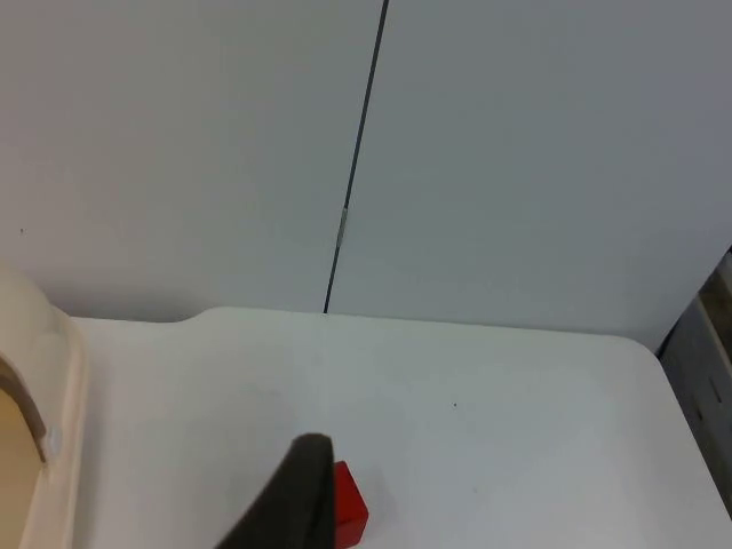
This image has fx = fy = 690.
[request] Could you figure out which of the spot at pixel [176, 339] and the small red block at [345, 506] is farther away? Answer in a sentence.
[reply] Checking the spot at pixel [176, 339] against the small red block at [345, 506], the farther from the camera turns out to be the spot at pixel [176, 339].
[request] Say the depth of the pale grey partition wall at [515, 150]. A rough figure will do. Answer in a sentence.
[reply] The range from the camera to the pale grey partition wall at [515, 150] is 60cm.
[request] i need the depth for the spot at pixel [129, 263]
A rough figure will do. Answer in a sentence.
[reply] The image puts the spot at pixel [129, 263] at a depth of 67cm.
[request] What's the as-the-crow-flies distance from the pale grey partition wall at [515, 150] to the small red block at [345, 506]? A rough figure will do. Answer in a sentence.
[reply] The straight-line distance between the pale grey partition wall at [515, 150] and the small red block at [345, 506] is 33cm.
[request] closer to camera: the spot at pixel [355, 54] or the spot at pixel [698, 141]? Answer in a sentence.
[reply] Depth-wise, of the spot at pixel [355, 54] and the spot at pixel [698, 141], the nearer is the spot at pixel [355, 54].
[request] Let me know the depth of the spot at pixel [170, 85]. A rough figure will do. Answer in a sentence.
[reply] The spot at pixel [170, 85] lies at roughly 54cm from the camera.
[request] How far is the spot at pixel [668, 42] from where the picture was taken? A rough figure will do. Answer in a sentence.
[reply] The spot at pixel [668, 42] sits 54cm from the camera.
